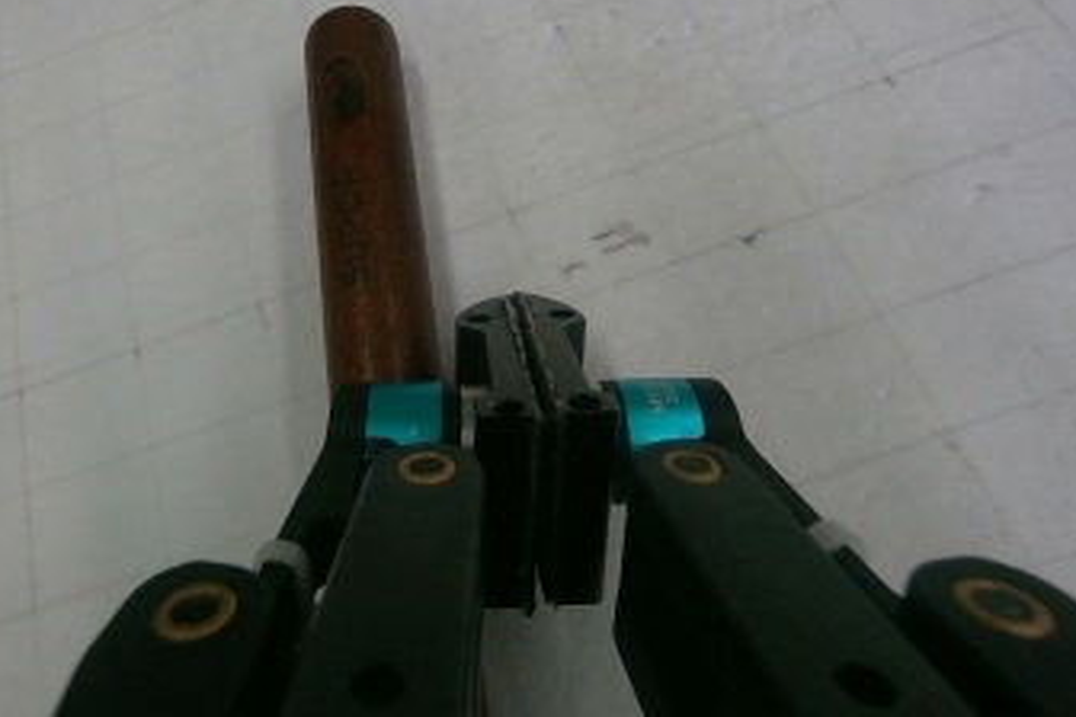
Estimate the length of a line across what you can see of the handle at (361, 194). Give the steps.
Actual size ≈ 1.4 cm
Opposite edges: (318, 198), (414, 191)
Apparent size = √((414 − 318)² + (198 − 191)²) = 96 px
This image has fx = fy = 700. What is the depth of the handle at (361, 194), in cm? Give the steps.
Depth = focal length × actual size ÷ apparent size = 700 × 1.4 ÷ 96 = 10.2 cm
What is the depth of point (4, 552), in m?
0.114
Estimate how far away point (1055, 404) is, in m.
0.095
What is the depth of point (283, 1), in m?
0.150
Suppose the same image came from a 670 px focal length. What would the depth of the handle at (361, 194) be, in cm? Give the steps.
Depth = focal length × actual size ÷ apparent size = 670 × 1.4 ÷ 96 = 9.8 cm
